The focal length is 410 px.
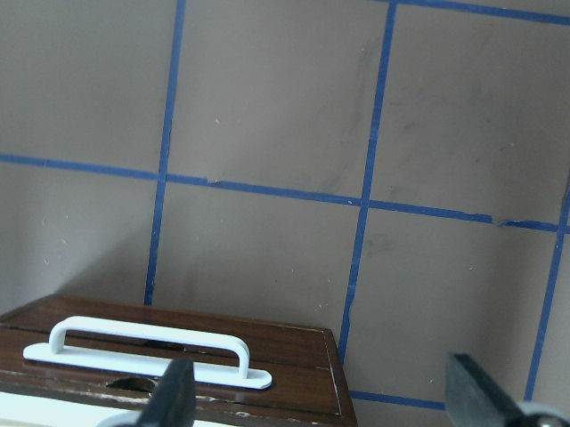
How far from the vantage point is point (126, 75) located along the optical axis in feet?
1.586

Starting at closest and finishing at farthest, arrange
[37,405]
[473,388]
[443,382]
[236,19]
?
[473,388], [37,405], [236,19], [443,382]

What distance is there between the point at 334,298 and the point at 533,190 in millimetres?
270

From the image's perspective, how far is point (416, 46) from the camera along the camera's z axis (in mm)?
477

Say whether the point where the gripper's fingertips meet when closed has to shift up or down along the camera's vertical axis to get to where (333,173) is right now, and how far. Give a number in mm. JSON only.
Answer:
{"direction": "up", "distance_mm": 104}

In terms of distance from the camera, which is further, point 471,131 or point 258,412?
point 471,131

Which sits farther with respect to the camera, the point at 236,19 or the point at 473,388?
the point at 236,19

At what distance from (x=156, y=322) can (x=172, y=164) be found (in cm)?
18.4

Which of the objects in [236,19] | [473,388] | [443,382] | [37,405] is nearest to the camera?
[473,388]

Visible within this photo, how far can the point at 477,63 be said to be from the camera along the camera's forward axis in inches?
18.82

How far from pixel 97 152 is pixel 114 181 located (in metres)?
0.040

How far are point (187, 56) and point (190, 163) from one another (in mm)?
124

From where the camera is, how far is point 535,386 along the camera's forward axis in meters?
0.509

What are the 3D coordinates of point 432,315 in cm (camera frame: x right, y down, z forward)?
(17.4, 12.8, 50.3)

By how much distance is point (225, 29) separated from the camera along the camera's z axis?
1.568 feet

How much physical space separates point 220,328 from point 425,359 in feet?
0.834

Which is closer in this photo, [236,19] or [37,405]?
[37,405]

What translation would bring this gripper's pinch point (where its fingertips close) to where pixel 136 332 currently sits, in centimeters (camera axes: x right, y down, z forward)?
(-13.7, 4.0, 17.9)

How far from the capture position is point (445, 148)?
486mm

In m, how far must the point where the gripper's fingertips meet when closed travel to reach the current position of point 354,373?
0.383

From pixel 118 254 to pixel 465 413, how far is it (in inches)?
18.09

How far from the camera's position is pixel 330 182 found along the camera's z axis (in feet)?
1.612

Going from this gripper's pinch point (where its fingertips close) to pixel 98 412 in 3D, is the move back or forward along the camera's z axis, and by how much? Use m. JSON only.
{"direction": "forward", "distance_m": 0.134}

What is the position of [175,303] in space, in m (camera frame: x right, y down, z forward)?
(-0.142, 0.115, 0.507)

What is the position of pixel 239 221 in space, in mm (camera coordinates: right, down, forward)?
(-62, 13, 497)

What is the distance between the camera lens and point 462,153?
1.597ft

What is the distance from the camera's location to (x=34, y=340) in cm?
37.3
